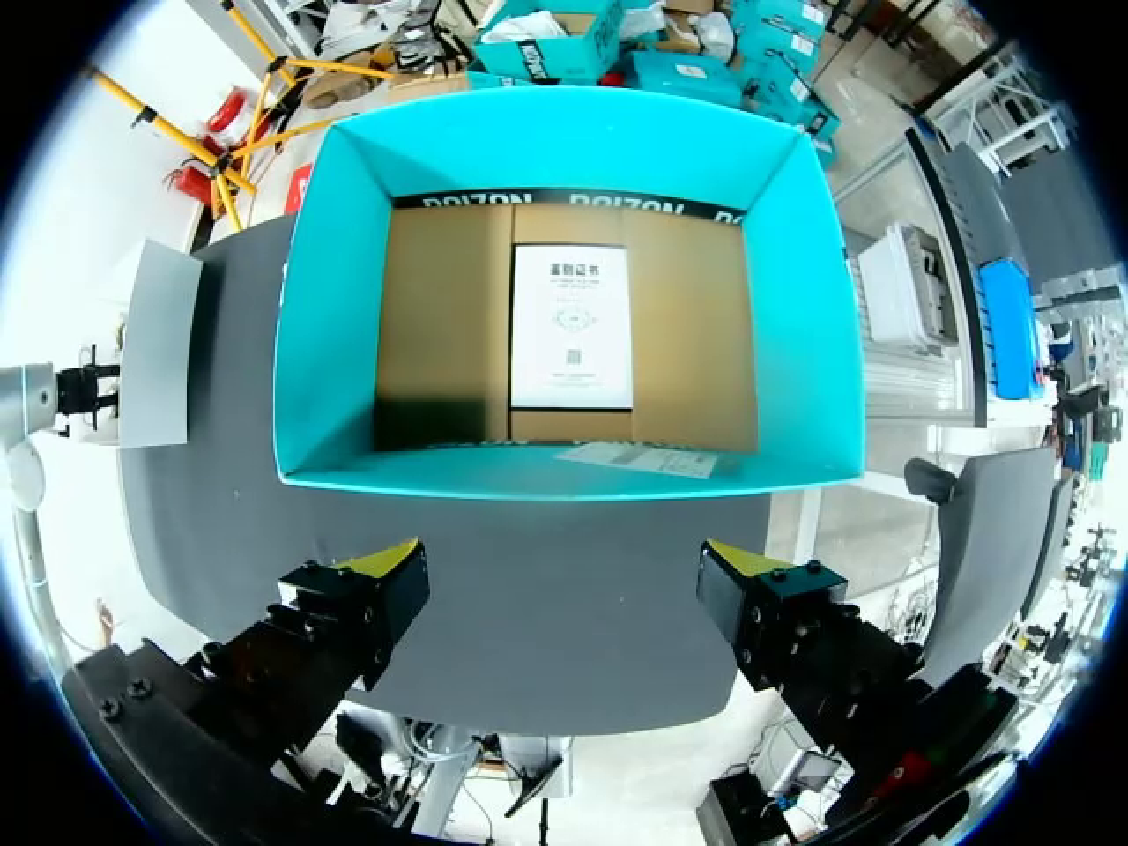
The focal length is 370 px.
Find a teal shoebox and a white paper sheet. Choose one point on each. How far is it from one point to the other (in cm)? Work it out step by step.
Teal shoebox: pixel (337, 318), depth ≈ 26.0 cm
White paper sheet: pixel (568, 325), depth ≈ 34.7 cm
Gap in the image plane ≈ 19.2 cm
Depth gap = 34.7 - 26.0 = 8.7 cm
Straight-line distance = √(gap in the image plane² + depth gap²) = √(19.2² + 8.7²) = 21.1 cm
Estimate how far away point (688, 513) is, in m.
0.351
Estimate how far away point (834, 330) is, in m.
0.224
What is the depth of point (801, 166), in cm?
21.7
